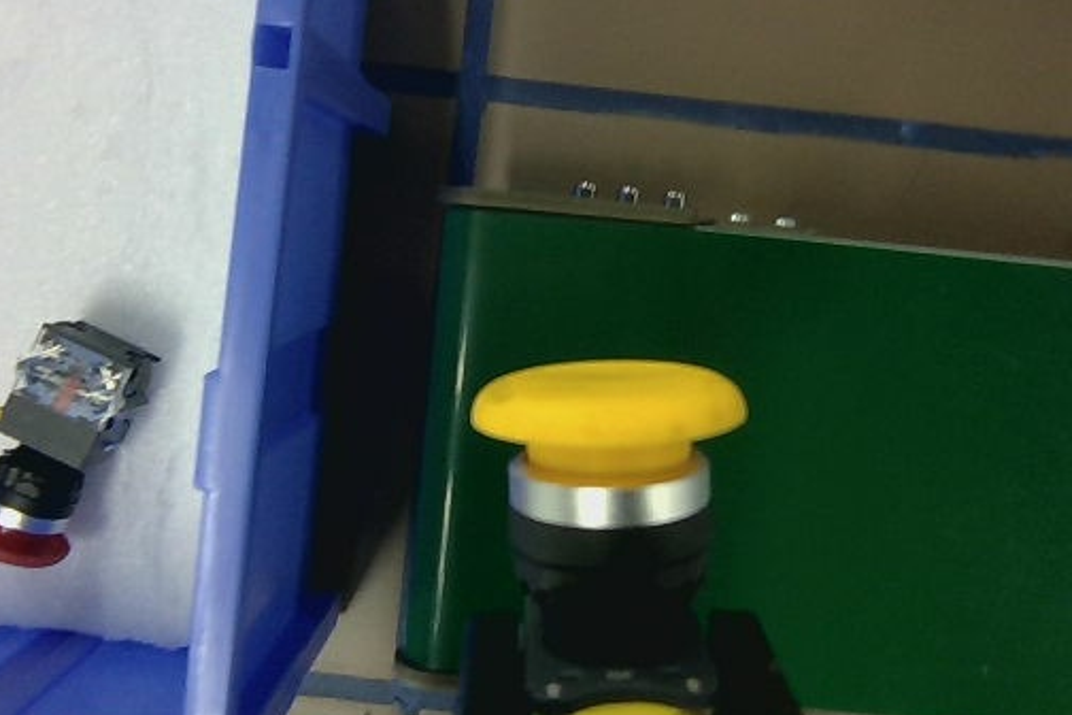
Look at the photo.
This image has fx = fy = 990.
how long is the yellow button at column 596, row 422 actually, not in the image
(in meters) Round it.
0.04
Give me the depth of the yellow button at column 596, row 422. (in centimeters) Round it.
13
